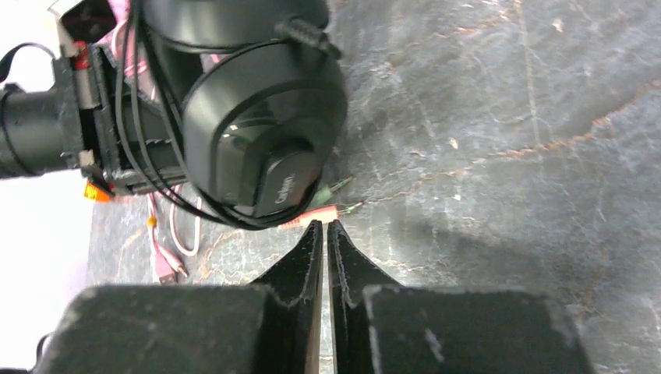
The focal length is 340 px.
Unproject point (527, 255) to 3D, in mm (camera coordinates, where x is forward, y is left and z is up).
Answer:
(127, -75, -25)

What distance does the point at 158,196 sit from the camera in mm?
399

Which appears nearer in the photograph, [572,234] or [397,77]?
[572,234]

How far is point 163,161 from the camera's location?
9.29 inches

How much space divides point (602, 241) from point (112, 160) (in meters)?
0.259

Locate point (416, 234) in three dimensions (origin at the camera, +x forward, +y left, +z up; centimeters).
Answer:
(16.0, -4.2, -2.2)

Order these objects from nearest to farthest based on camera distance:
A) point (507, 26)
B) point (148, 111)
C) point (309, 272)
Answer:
point (309, 272) → point (507, 26) → point (148, 111)

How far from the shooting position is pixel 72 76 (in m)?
0.216

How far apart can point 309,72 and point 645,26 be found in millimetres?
113

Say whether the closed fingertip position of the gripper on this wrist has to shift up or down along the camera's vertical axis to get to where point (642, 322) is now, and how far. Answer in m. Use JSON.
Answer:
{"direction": "down", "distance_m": 0.025}

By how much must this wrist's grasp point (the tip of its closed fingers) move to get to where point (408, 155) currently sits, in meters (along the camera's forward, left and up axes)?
(0.018, -0.041, 0.033)

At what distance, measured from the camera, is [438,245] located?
0.496 ft

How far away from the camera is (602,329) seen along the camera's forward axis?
0.109m

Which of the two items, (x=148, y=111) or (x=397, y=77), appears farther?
(x=148, y=111)

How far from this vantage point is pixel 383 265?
171mm

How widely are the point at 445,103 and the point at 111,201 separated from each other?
568 millimetres

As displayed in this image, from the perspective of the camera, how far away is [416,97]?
168mm

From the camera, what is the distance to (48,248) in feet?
2.128

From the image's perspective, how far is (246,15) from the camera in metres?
0.129

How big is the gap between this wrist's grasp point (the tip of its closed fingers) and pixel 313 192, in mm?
30

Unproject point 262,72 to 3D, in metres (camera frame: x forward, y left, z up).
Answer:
(0.123, 0.024, 0.042)

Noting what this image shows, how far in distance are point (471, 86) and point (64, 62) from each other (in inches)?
9.77

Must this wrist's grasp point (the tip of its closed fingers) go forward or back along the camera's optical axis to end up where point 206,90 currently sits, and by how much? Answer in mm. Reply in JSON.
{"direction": "back", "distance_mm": 25}

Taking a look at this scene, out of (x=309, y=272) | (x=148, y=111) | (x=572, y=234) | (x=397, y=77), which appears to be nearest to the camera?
(x=309, y=272)

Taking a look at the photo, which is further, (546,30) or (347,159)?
(347,159)

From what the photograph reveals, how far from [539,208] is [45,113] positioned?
0.922 feet

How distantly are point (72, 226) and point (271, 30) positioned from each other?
2.468 ft
